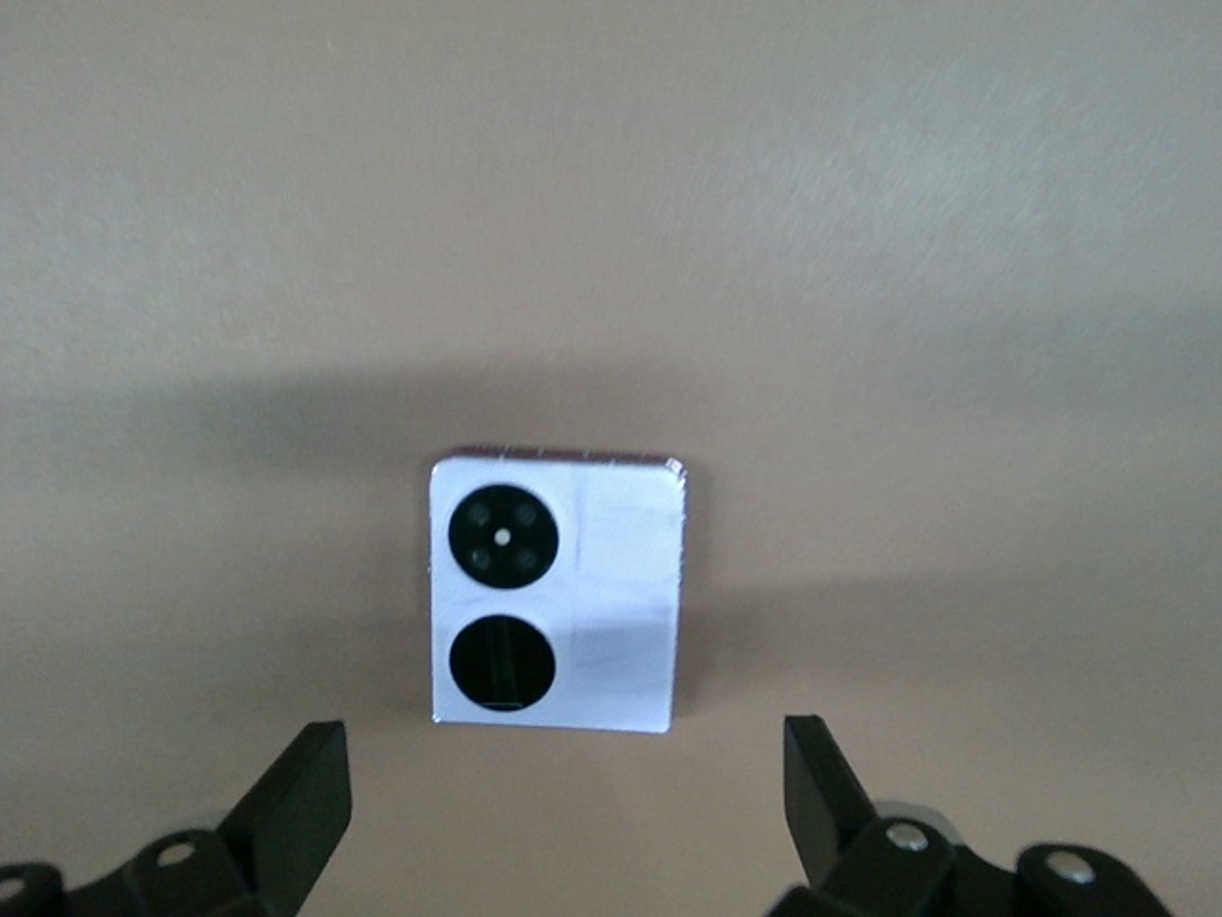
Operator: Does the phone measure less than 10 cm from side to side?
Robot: yep
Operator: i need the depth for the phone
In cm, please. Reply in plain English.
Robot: It's 21.2 cm away.
